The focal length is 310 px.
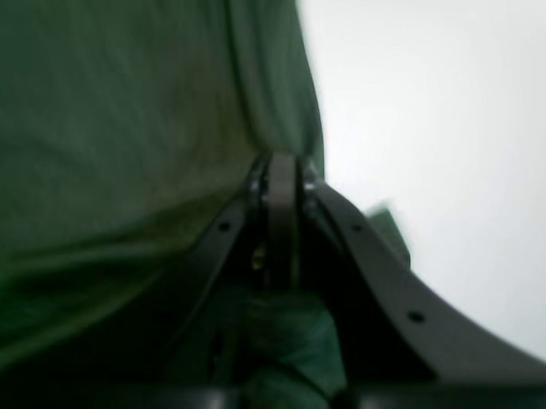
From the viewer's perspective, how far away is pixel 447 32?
0.517 ft

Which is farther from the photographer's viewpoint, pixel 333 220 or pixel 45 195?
pixel 45 195

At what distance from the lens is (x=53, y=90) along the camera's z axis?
12.9 cm

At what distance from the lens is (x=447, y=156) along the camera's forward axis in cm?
17.0

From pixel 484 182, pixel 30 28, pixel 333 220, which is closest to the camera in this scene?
pixel 333 220

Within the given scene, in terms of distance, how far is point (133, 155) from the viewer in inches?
5.35

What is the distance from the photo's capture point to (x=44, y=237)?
0.441 feet

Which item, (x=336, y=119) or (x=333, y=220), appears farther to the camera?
(x=336, y=119)

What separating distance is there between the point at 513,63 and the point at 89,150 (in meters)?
0.219

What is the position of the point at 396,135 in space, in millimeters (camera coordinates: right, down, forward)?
(66, -37, 164)

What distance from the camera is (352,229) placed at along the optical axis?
82 mm

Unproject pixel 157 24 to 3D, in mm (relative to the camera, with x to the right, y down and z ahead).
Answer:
(-48, -75, 132)

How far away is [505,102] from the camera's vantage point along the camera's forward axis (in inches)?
6.63

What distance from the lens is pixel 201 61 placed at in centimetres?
13.4

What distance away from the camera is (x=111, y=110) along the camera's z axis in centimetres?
13.3

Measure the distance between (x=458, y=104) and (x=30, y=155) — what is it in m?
0.206

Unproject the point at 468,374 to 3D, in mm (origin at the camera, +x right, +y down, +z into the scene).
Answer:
(29, 25, 44)

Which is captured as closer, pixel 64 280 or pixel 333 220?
pixel 333 220

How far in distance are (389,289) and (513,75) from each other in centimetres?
17.7

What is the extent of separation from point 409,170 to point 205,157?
10.9 cm

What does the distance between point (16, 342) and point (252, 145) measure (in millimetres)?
132

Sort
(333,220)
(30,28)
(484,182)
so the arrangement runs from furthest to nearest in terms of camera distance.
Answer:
(484,182) > (30,28) > (333,220)

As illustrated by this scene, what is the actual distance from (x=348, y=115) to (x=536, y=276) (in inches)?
6.29
